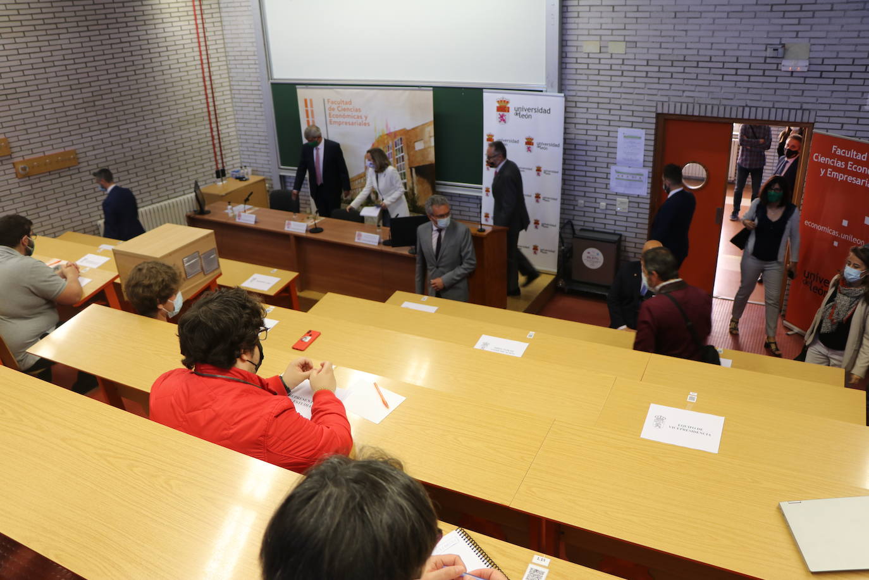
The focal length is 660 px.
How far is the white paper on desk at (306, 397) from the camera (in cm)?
289.5
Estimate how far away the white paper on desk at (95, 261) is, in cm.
630.9
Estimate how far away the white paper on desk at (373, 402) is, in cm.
285.7
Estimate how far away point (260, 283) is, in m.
6.023
